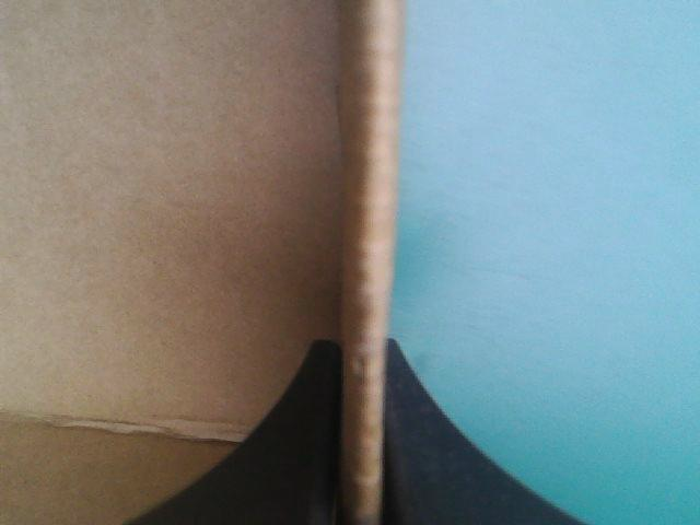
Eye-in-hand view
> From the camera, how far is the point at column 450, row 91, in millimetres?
roughly 184 millimetres
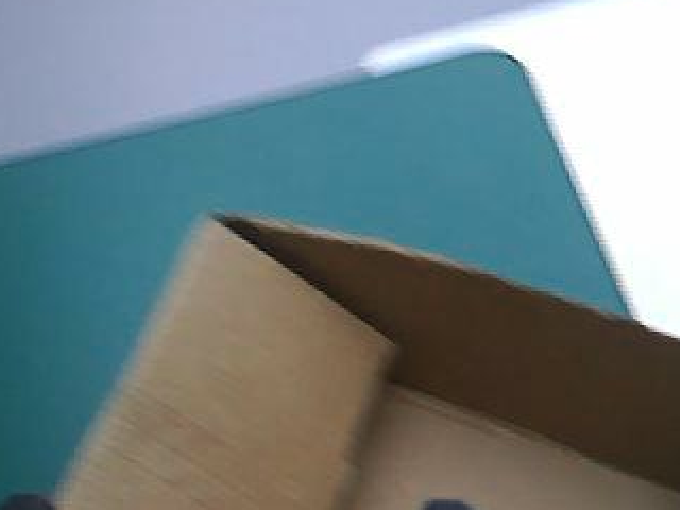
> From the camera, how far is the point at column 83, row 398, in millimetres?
roughly 518 millimetres
